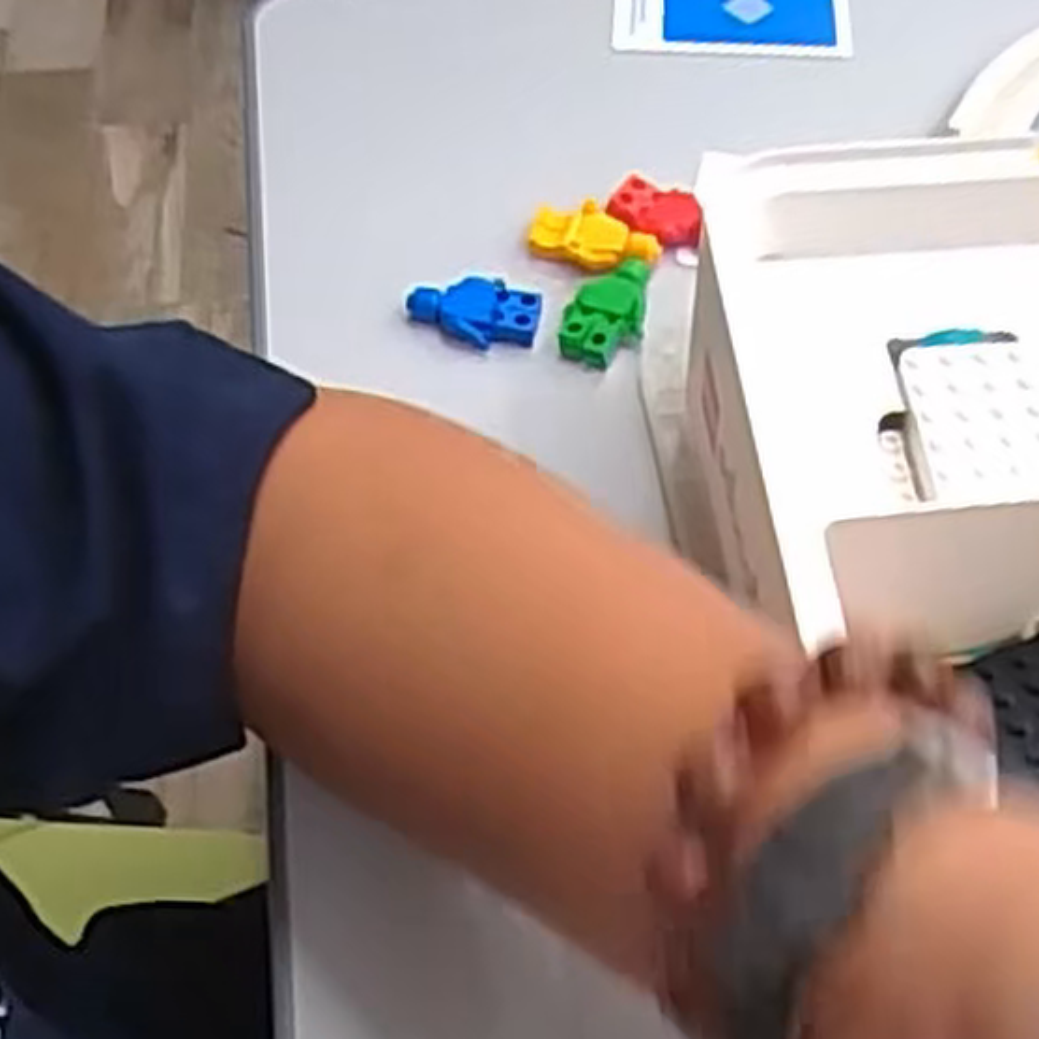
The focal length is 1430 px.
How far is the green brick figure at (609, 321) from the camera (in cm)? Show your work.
Edge pixels: (603, 273), (603, 370)
True size ≈ 2.9 cm
Size in pixels = 370 − 273 = 97 px
Depth = focal length × true size / size in pixels = 1430 × 2.9 / 97 = 42.8 cm
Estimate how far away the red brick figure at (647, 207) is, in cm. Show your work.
Edge pixels: (611, 191), (700, 236)
True size ≈ 3.1 cm
Size in pixels = √((700 − 611)² + (236 − 191)²) = 100 px
Depth = focal length × true size / size in pixels = 1430 × 3.1 / 100 = 44.3 cm
